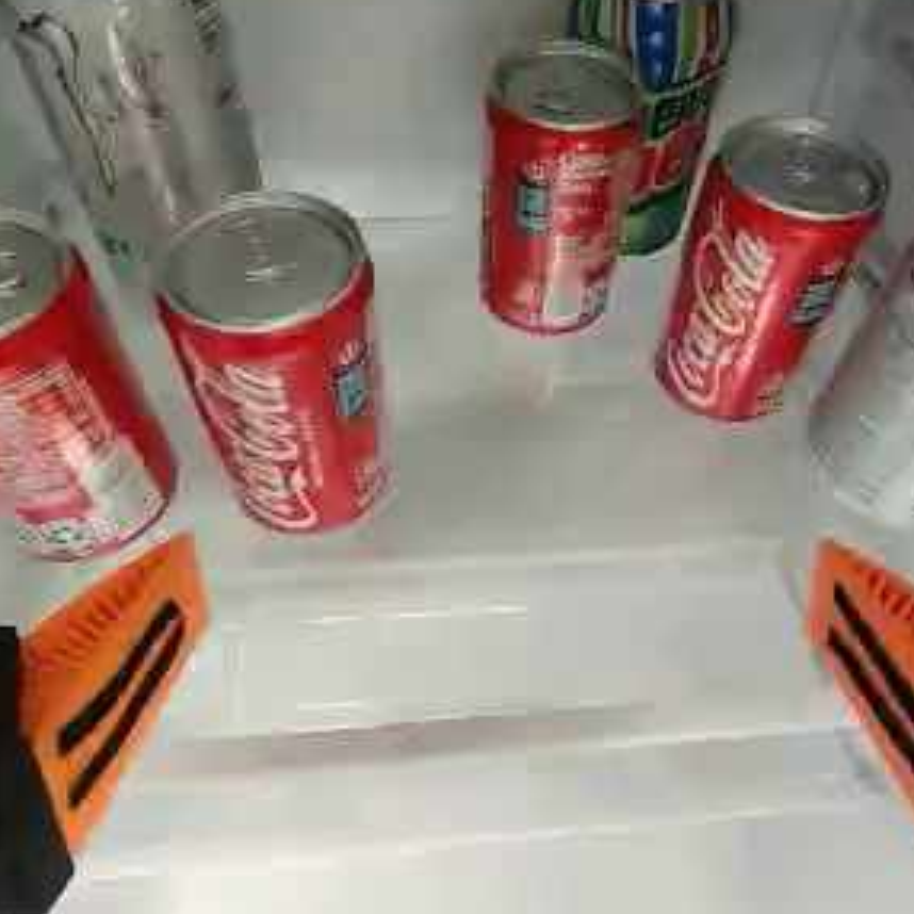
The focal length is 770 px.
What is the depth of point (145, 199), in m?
0.26
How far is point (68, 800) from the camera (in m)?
0.12
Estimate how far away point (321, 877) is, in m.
0.50
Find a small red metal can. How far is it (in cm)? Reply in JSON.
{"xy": [790, 196], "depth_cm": 23.0}
